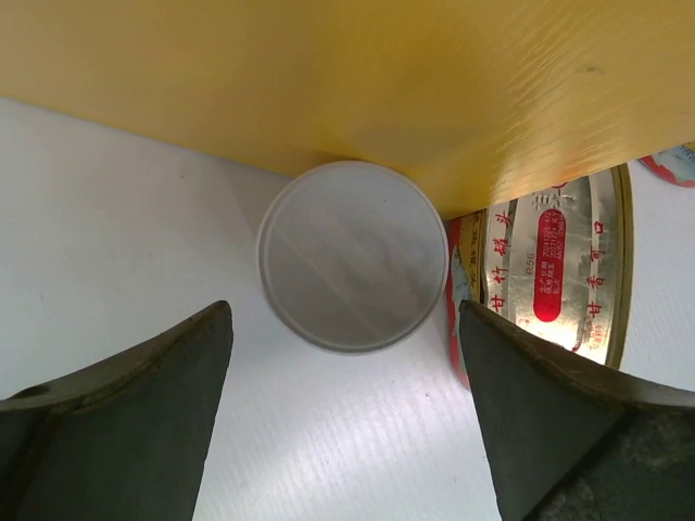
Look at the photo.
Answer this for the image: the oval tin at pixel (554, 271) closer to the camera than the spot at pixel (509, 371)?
No.
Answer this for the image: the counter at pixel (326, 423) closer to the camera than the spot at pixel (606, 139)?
No.
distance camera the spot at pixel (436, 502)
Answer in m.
0.219 meters.
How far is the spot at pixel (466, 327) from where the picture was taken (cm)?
14.2 centimeters.
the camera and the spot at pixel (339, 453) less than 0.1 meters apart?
No.
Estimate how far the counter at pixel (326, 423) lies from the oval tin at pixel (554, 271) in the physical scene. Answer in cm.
13.1 centimeters.
